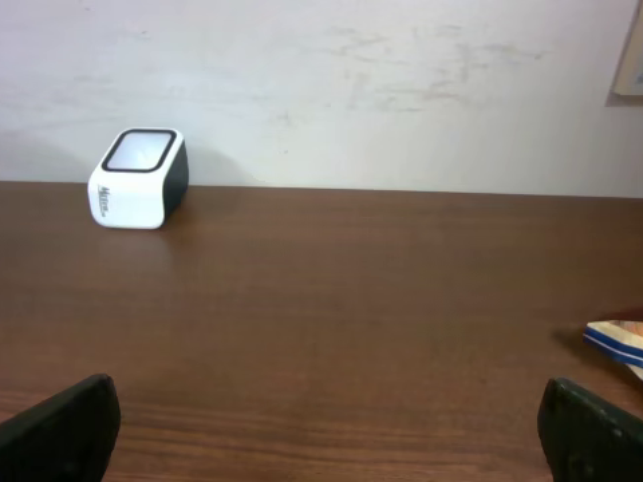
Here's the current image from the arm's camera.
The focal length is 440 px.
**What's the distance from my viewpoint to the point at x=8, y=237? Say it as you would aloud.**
Five hundred nine millimetres.

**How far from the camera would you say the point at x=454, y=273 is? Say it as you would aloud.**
Four hundred forty-five millimetres.

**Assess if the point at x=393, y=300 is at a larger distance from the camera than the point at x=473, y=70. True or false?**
False.

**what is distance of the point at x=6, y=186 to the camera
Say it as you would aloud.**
Six hundred forty-three millimetres.

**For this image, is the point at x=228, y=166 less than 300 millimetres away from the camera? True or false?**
False.

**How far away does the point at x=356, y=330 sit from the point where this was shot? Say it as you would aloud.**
Three hundred sixty-nine millimetres.

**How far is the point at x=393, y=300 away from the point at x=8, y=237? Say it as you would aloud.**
Four hundred fifty millimetres.

